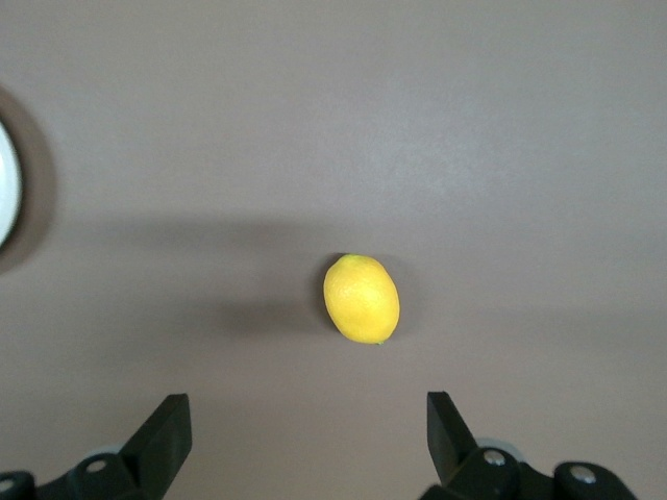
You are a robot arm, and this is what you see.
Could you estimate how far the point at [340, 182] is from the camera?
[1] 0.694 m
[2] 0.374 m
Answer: 2
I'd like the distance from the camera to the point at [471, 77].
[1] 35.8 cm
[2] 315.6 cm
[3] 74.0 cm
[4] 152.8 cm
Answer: 1
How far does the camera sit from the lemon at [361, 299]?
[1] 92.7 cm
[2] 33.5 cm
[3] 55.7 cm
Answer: 2
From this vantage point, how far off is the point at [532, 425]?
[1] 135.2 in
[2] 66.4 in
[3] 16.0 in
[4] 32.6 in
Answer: 3
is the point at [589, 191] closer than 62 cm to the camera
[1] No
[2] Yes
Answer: 2
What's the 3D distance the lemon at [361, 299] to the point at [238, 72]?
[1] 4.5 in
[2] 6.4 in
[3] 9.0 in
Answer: 3
